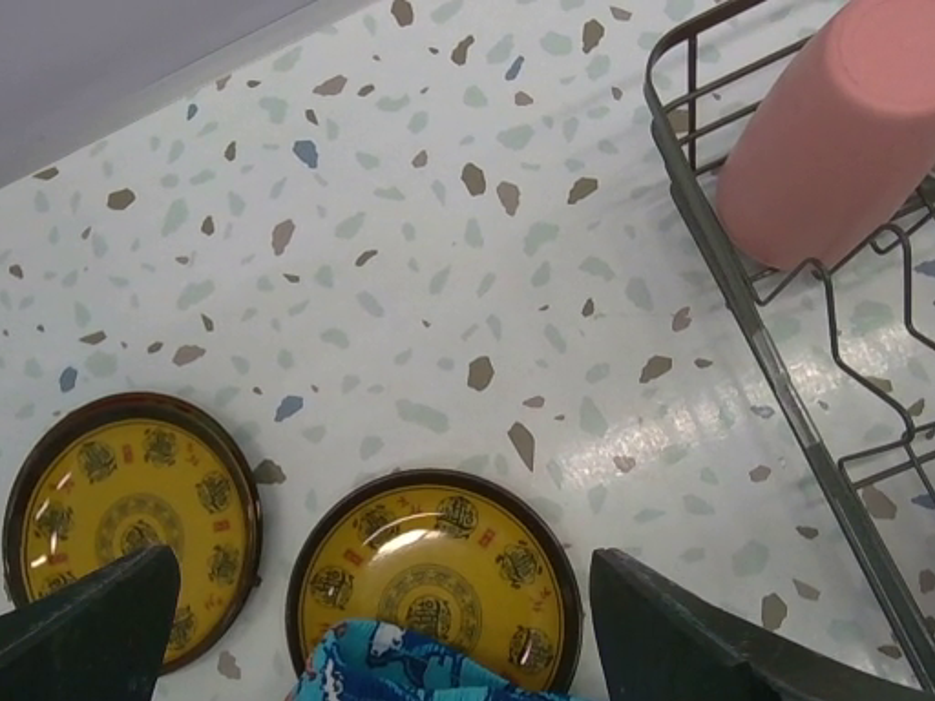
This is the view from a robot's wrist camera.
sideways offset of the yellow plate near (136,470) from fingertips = 153 mm left
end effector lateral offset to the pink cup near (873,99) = 167 mm right
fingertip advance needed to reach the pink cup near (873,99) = 170 mm
